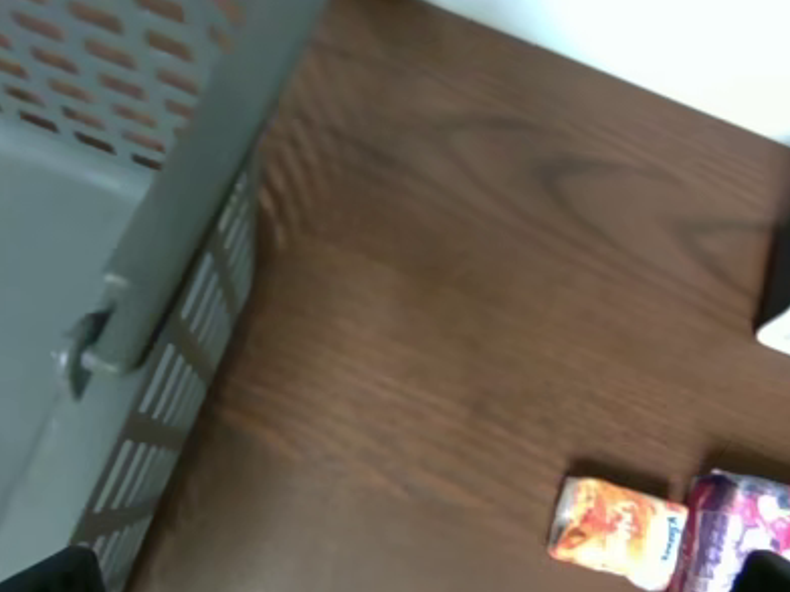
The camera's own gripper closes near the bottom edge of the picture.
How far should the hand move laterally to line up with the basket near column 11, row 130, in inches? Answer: It comes to 9.7 in to the left.
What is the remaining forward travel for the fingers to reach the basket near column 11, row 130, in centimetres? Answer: The basket near column 11, row 130 is 34.8 cm ahead.
